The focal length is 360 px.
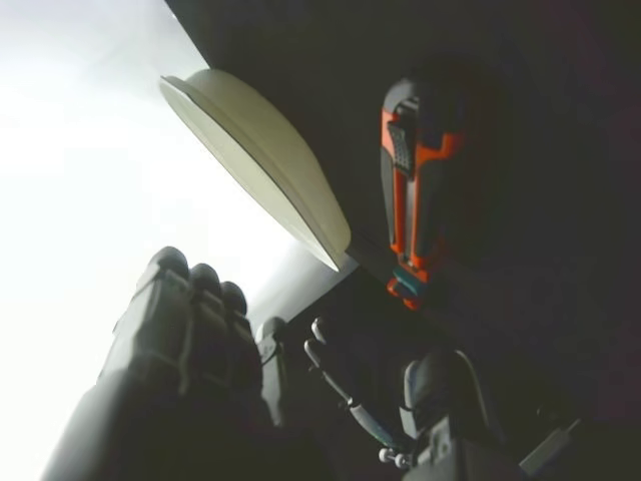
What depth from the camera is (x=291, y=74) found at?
0.551 ft

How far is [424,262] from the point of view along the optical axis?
178 mm

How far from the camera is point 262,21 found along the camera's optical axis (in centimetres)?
14.7

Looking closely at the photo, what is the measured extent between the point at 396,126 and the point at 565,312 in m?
0.117

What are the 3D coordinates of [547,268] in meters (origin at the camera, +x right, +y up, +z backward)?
(0.089, 0.002, -0.138)

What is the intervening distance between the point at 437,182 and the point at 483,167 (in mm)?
17

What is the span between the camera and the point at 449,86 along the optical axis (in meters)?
0.093

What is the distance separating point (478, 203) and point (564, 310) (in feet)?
0.219

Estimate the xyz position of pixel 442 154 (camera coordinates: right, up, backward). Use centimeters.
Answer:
(3.6, 3.7, -10.8)

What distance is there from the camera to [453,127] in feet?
0.326

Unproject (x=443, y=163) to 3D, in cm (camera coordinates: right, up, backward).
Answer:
(3.7, 3.5, -11.1)

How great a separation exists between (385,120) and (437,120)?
21 mm

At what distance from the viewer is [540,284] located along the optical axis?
151 mm

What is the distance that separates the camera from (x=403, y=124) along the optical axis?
4.29 inches

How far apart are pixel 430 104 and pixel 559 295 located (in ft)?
0.341

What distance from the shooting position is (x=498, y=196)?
4.94 inches

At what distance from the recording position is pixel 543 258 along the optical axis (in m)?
0.135
